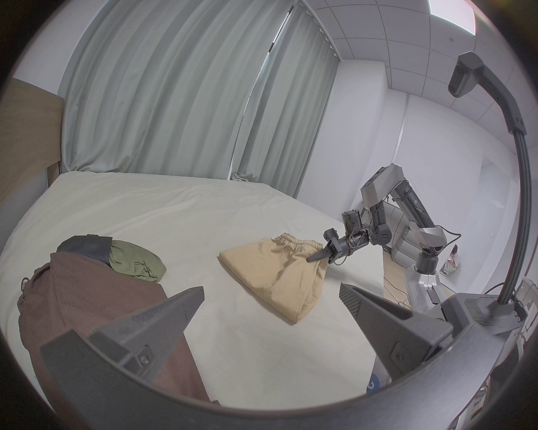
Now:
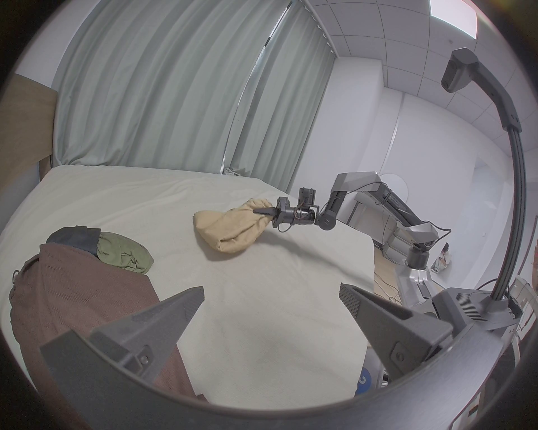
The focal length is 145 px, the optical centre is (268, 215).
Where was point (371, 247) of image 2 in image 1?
[380, 252]
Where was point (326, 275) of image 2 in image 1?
[336, 281]
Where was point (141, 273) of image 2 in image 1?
[154, 282]
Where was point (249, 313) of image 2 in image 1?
[261, 321]
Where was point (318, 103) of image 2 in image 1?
[323, 106]
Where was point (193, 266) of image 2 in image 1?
[205, 275]
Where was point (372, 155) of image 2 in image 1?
[379, 157]
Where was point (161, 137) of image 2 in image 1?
[169, 144]
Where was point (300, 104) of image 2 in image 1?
[305, 108]
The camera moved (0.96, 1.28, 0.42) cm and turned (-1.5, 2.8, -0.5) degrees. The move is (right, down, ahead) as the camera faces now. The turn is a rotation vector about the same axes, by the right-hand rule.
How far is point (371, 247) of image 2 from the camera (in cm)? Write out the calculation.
Same point in image 1: (380, 252)
Lens distortion: too large to triangulate
Estimated depth ≈ 85.8 cm
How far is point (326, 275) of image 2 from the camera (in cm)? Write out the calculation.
Same point in image 1: (336, 281)
Lens distortion: too large to triangulate
Estimated depth ≈ 45.1 cm
